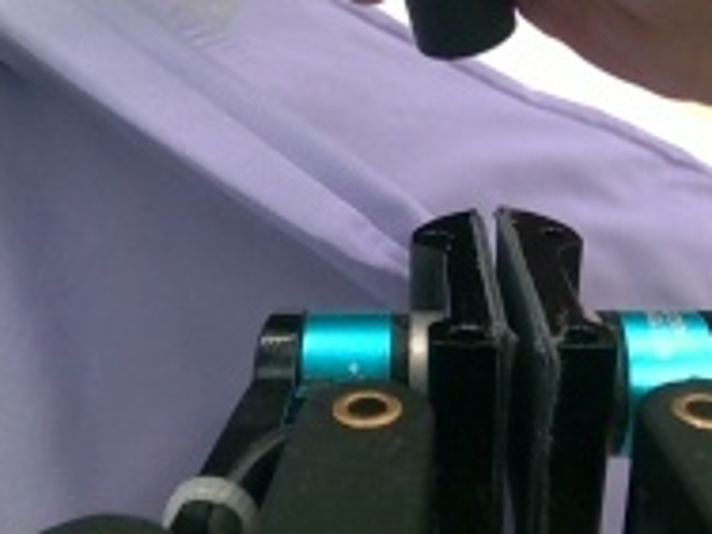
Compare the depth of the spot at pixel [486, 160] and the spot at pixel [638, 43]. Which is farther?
The spot at pixel [486, 160].
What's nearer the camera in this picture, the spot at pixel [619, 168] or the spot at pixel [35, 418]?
The spot at pixel [35, 418].
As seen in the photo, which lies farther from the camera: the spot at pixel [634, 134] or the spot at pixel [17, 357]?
The spot at pixel [634, 134].
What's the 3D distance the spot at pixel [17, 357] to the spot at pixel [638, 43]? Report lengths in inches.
6.1 inches.
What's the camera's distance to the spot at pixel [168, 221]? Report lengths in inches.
8.3 inches.
